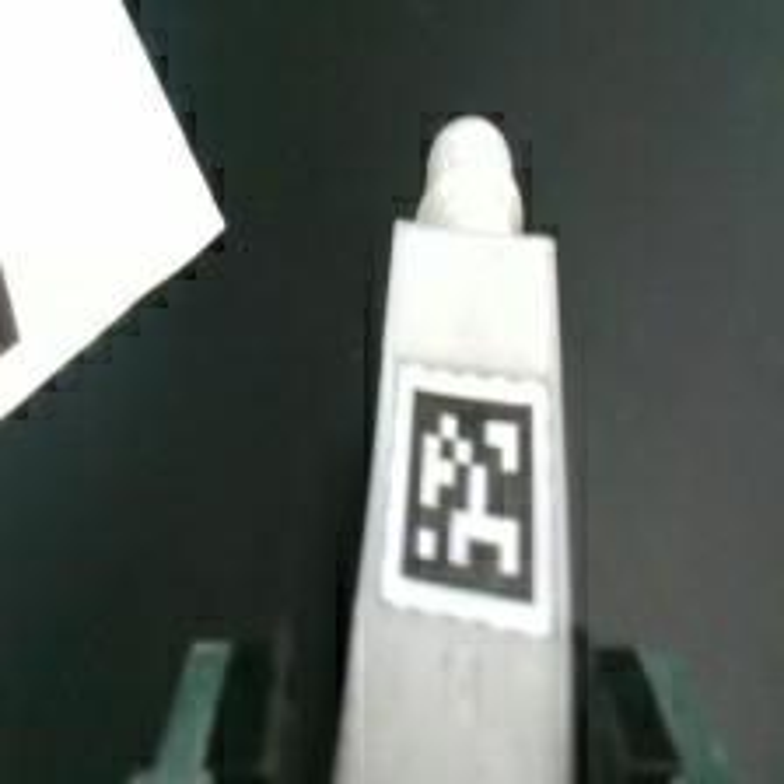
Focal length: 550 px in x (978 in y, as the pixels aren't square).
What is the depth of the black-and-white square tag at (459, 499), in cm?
8.6
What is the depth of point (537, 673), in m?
0.08
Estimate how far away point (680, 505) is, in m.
0.12
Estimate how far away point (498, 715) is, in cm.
7.4
